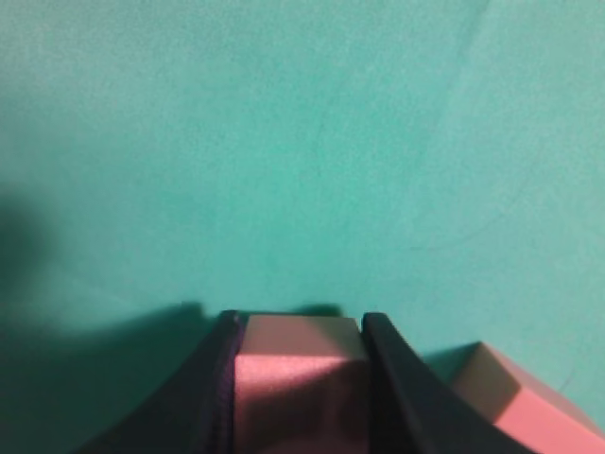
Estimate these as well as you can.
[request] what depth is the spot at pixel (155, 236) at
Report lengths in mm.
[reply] I'd estimate 141mm.
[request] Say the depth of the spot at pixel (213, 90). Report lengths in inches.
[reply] Depth: 5in.
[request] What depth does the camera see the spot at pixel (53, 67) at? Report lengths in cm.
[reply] Around 14cm.
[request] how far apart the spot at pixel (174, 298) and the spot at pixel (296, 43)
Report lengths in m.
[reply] Somewhere around 0.08m.
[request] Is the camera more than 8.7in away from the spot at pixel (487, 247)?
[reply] no
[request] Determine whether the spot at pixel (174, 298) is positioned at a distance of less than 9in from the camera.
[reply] yes
